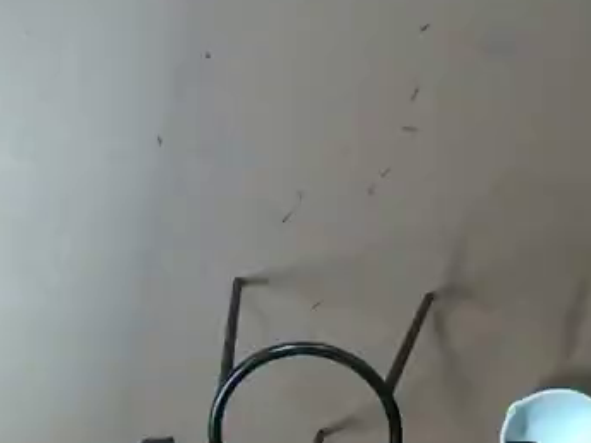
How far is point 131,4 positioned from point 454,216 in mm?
216

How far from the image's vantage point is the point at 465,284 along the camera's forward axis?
14.95 inches

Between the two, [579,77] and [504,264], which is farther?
[504,264]

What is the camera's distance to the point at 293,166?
0.383m

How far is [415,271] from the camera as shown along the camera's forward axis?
38.3 centimetres

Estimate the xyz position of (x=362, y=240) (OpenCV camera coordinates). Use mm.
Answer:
(39, 11, 384)

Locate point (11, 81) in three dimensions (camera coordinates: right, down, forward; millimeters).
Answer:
(-160, -80, 399)

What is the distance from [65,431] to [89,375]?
0.138 feet

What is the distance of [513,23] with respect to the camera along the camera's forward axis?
0.351 meters

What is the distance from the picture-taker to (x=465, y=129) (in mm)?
365

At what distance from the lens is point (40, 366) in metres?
0.428

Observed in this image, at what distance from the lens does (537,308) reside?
0.376 m

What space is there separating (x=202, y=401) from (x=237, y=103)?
0.597 feet

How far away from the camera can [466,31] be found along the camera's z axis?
355mm

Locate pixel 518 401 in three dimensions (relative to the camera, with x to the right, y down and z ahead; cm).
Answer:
(13.0, 10.5, 37.3)

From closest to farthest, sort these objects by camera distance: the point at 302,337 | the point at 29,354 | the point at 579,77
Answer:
the point at 579,77 < the point at 302,337 < the point at 29,354

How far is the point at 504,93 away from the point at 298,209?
13.4 cm

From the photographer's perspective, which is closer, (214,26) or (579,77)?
(579,77)

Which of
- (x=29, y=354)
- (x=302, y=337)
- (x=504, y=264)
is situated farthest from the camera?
(x=29, y=354)

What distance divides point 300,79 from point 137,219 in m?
0.126

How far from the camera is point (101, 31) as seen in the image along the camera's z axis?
0.386 metres

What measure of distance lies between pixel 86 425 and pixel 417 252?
23.3cm

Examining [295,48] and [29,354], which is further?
[29,354]
